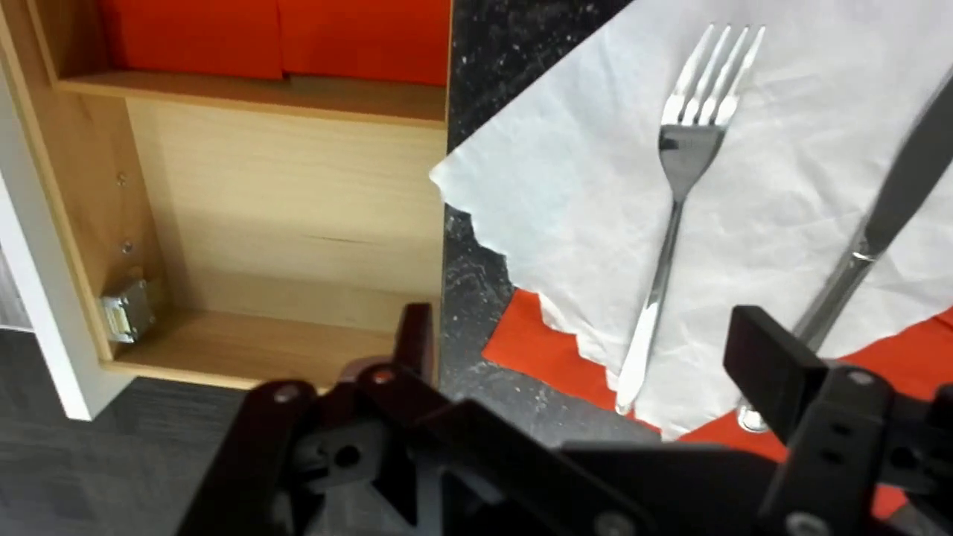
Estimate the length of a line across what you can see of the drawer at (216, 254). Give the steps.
Actual span ≈ 22.7 cm
Edge pixels: (212, 383), (222, 77)
Apparent span = √((222 − 212)² + (383 − 77)²) = 306 px
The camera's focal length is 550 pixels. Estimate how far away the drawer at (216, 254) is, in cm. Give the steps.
Depth = focal length × actual span / apparent span = 550 × 22.7 / 306 = 40.8 cm
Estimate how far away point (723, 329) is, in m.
0.268
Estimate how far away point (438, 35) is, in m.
0.353
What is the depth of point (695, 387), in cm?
28.5
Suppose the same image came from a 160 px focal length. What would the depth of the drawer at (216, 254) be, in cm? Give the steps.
Depth = focal length × actual span / apparent span = 160 × 22.7 / 306 = 11.9 cm
